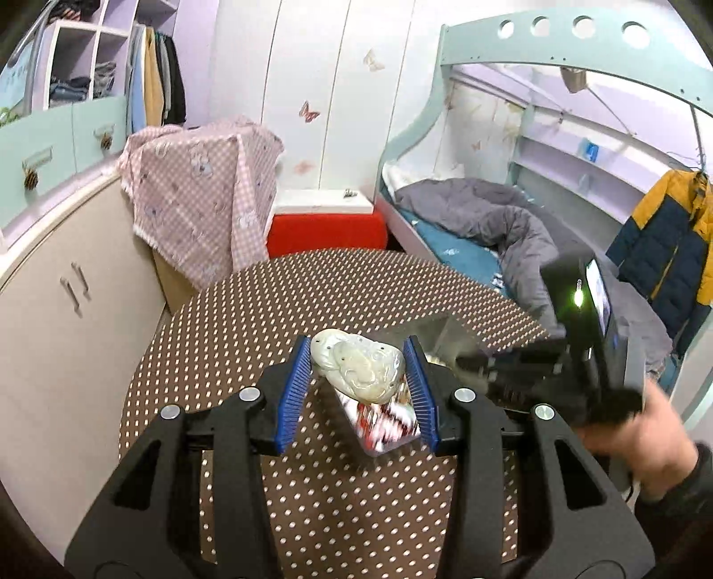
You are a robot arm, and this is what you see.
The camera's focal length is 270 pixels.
Q: Guess how far the metal box at (x=446, y=332) is from the lens.
Options: 0.3 metres | 0.5 metres | 0.8 metres | 0.2 metres
A: 0.3 metres
Q: Give the depth of pixel (x=357, y=148) relative to the camera.
Options: 0.4 metres | 0.8 metres | 1.6 metres
A: 1.6 metres
Q: the camera and the pale green-white carved jade pendant at (x=357, y=365) less than 0.052 metres apart?
Options: No | Yes
A: No
